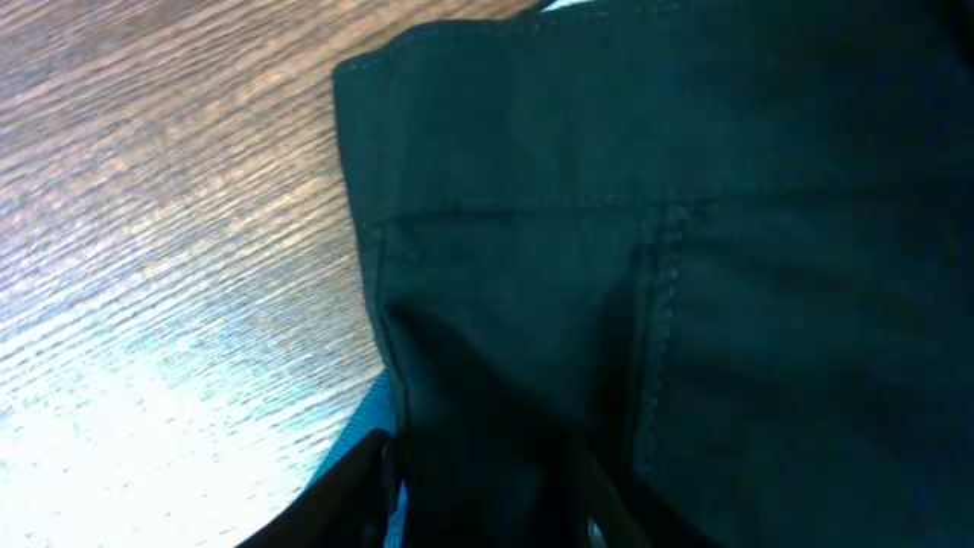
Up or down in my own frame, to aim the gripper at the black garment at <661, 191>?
Shift up.

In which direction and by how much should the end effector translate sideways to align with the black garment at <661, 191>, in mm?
It's 34 millimetres right.

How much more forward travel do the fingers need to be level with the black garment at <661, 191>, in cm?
2.0 centimetres from the fingertips.

